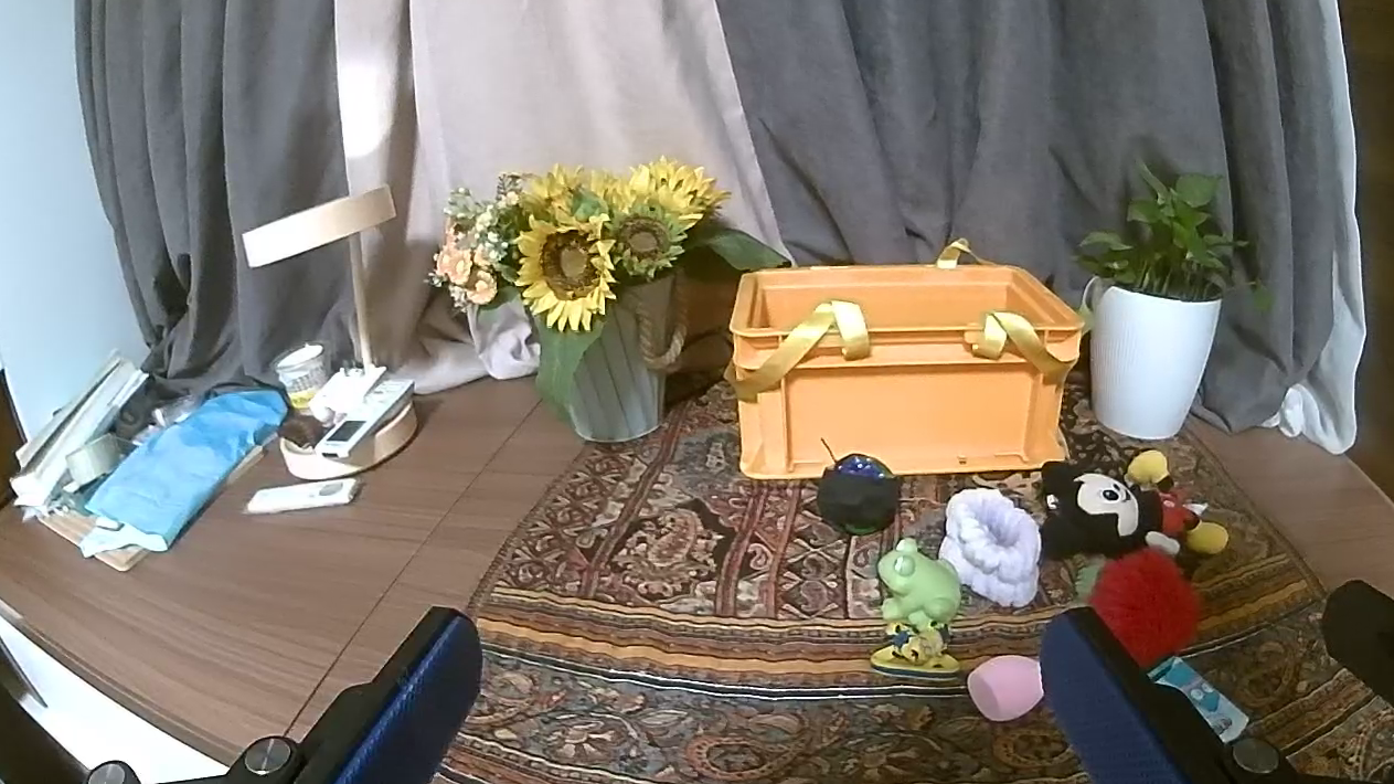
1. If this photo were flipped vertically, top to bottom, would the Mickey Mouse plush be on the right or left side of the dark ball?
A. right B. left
A
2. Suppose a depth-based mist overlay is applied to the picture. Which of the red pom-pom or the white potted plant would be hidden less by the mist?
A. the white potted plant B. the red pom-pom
B
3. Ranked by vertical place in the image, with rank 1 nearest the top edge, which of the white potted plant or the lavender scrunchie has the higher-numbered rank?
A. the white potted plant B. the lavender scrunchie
B
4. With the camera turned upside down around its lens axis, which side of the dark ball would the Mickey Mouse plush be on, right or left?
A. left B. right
A
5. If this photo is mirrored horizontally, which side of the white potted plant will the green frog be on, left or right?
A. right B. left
A
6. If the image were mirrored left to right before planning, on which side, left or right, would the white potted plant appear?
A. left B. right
A
